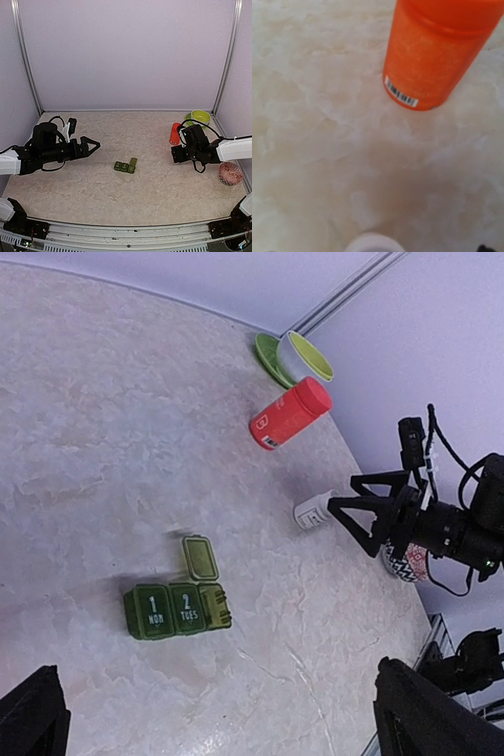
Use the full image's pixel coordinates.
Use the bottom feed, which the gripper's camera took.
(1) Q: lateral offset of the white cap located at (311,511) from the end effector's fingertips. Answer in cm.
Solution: right by 12
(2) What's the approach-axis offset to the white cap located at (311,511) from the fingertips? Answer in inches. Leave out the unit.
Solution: 13
